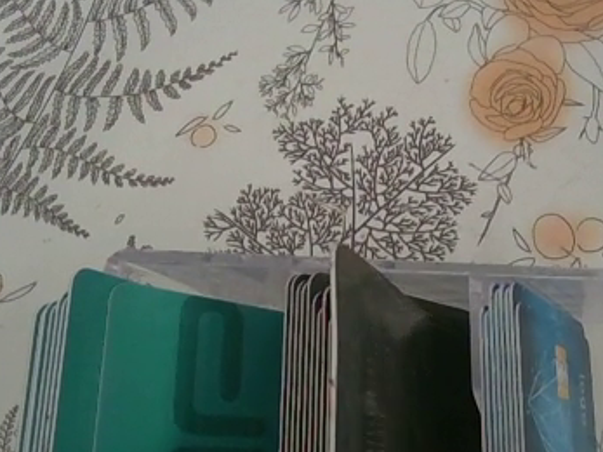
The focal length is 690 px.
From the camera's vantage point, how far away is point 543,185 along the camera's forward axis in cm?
18.4

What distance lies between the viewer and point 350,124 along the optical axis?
7.76 inches

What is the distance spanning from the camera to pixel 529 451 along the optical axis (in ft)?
0.37

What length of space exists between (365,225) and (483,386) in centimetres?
7.7

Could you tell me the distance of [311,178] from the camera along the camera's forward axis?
0.19m

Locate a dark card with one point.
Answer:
(402, 381)

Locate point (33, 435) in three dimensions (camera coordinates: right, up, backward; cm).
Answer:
(-4.0, -3.1, -10.2)

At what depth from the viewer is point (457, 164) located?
0.619 ft

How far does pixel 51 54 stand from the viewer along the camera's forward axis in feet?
0.71

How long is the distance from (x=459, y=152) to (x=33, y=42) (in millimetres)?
136

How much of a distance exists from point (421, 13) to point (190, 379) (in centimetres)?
13.7

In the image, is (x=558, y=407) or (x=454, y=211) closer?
(x=558, y=407)

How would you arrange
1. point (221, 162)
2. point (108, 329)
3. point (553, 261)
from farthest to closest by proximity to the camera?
point (221, 162), point (553, 261), point (108, 329)

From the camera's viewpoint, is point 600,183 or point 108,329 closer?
point 108,329

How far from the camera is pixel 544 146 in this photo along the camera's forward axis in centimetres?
18.7

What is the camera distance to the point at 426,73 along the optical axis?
199 millimetres

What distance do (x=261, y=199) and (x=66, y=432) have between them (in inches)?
4.01

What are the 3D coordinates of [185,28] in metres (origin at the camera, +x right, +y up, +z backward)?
(-0.035, 0.060, -0.215)
